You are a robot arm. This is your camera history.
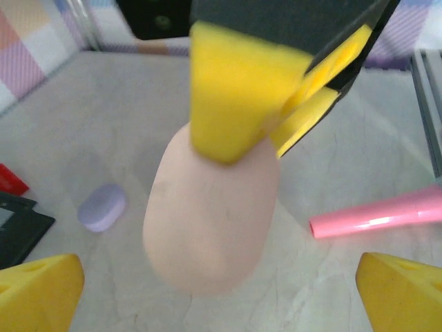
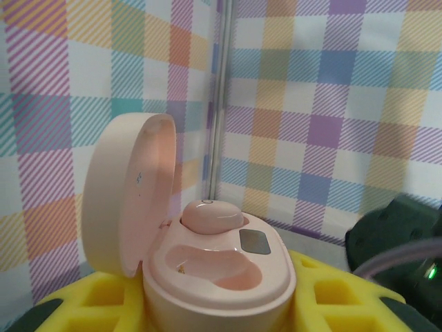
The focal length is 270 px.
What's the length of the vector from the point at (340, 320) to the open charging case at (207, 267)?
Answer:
3.2 cm
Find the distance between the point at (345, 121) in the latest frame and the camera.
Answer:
75.2 cm
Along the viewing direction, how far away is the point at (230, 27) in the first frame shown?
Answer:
6.6 cm
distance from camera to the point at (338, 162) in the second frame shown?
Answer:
78.0 cm
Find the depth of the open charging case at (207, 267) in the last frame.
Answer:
7.1 cm
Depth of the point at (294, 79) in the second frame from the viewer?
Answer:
79.3 cm
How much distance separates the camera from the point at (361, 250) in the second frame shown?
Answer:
20.1 cm
